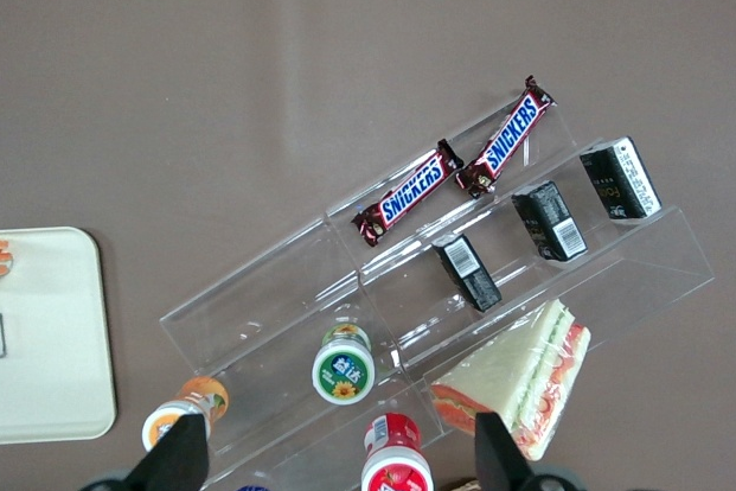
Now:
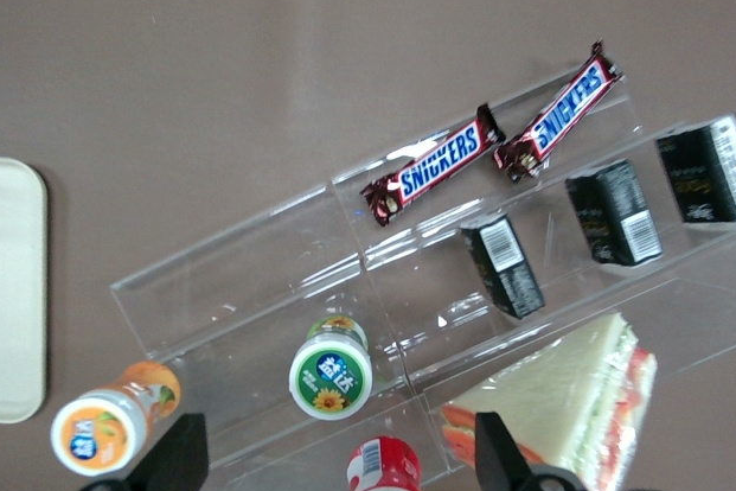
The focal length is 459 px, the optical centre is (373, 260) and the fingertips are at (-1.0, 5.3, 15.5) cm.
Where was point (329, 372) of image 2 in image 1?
[342, 369]
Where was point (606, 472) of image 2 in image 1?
[542, 418]
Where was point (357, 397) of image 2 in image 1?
[364, 385]
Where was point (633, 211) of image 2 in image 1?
[560, 219]
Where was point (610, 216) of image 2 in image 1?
[544, 225]
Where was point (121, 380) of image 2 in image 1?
[183, 392]
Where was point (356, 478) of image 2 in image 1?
[370, 445]
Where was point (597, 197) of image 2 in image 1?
[533, 211]
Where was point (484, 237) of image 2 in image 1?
[448, 253]
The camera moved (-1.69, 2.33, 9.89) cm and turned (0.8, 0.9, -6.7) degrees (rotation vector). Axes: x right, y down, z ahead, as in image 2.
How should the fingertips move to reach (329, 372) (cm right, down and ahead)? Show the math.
Match in image 1: (342, 369)
Lens distortion: small
Without the rotation = (342, 369) rotated by (-0.8, -0.9, 6.7) degrees = (322, 371)
Parallax in x = 322 - 329 = -7 px, too small to triangulate
Depth by eye ~ 30.3 cm
Right of the camera = (x - centre x) * depth / focal length = (329 - 373) * 30.3 / 459 = -2.9 cm
Down from the camera = (y - centre y) * depth / focal length = (372 - 260) * 30.3 / 459 = 7.4 cm
From the fingertips = (right, down, depth) - fingertips = (-2.9, 7.4, 30.3) - (-1.0, 5.3, 15.5) = (-1.9, 2.1, 14.8) cm
Between the fingers? no
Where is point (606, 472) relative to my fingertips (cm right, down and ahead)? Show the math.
Match in image 1: (542, 418)
Lens distortion: small
Without the rotation = (542, 418) rotated by (-0.8, -0.9, 6.7) degrees = (515, 443)
Parallax in x = 515 - 606 = -91 px
Pixels from centre = 515 - 373 = 142 px
Depth = (focal length * move right - pixels from centre * move ahead) / parallax = (459 * (-1.69) - 142 * 9.89) / (-91) = (-775.71 - 1404.38) / (-91) = -2180.09 / (-91) = 24.0 cm
Right of the camera ~ 12.3 cm
Down from the camera ~ 11.3 cm
From the fingertips = (right, down, depth) - fingertips = (12.3, 11.3, 24.0) - (-1.0, 5.3, 15.5) = (13.3, 6.0, 8.5) cm
Between the fingers? no
